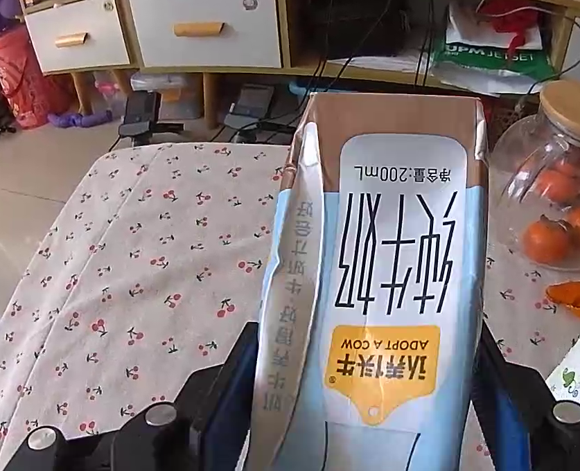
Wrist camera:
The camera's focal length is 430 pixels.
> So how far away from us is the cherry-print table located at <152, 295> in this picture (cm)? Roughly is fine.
34
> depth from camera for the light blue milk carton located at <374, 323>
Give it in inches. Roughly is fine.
4
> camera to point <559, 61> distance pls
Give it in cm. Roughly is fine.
64
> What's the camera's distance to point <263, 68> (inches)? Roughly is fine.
34
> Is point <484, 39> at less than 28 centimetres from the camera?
Nope
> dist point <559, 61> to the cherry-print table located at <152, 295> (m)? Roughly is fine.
0.78
